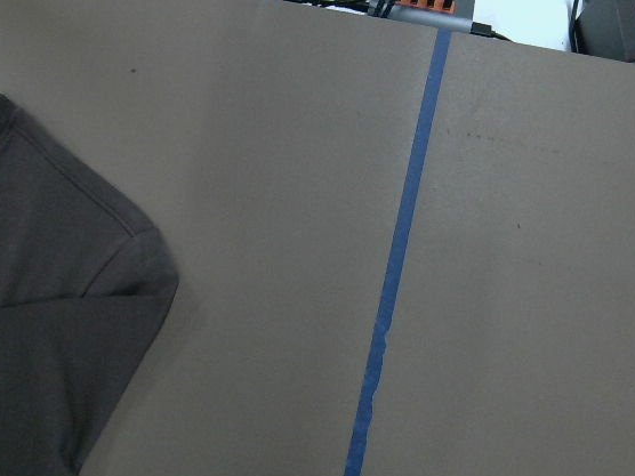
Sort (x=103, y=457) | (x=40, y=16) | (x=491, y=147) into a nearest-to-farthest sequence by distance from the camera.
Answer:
1. (x=103, y=457)
2. (x=491, y=147)
3. (x=40, y=16)

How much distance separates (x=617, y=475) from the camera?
0.32m

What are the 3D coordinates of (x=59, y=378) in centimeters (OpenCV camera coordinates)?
(-16.6, 9.1, 34.4)

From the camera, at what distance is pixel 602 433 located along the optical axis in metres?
0.33

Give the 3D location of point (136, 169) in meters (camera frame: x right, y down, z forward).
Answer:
(-0.128, -0.048, 0.372)

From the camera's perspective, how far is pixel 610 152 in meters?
0.36

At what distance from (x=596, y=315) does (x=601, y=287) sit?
0.02m

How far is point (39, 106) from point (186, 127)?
0.11 meters

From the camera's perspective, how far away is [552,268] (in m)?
0.35

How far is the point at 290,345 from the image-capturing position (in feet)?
1.13

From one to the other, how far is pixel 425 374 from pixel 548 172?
162mm

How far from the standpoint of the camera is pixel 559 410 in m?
0.33

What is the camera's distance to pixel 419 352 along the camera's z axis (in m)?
0.34

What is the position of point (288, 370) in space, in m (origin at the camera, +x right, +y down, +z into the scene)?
(-0.019, 0.085, 0.342)

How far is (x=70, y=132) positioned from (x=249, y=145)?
0.13 m

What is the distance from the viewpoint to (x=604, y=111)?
1.212 feet

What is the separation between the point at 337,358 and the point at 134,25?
28.6 cm

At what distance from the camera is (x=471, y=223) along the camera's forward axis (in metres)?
0.36

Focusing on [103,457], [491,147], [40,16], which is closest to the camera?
[103,457]

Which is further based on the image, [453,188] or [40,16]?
[40,16]

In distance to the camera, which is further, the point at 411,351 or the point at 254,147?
the point at 254,147

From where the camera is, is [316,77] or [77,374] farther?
[316,77]

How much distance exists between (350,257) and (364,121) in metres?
0.10
